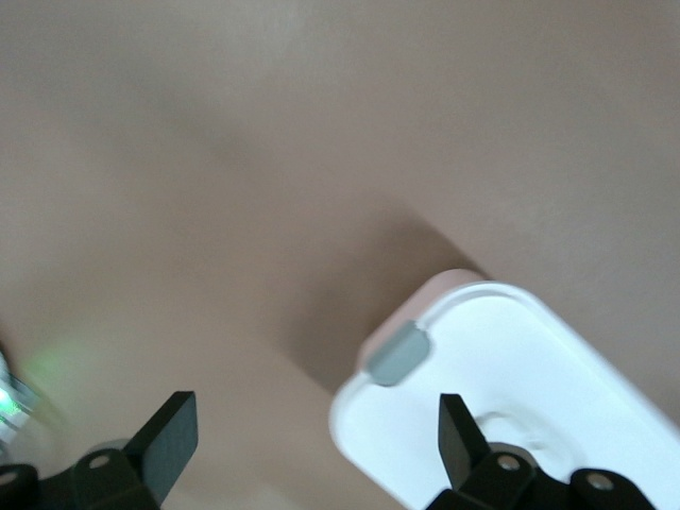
In this picture, how far from the camera is the surface at (460, 447) in m?
Answer:
0.118 metres
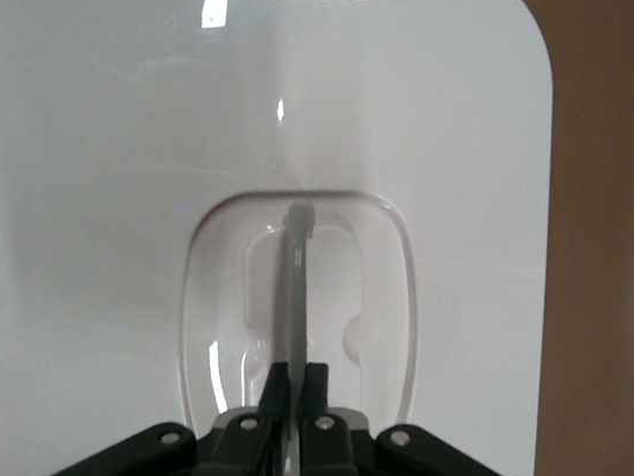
In this picture, how far from the camera is the surface at (101, 337) in m?
Answer:
0.191 metres
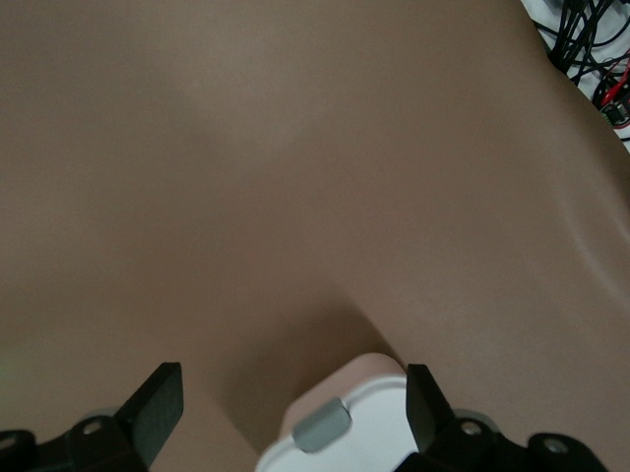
In this picture, how far from the camera is the surface at (271, 182) in m?
Answer:
0.537 metres
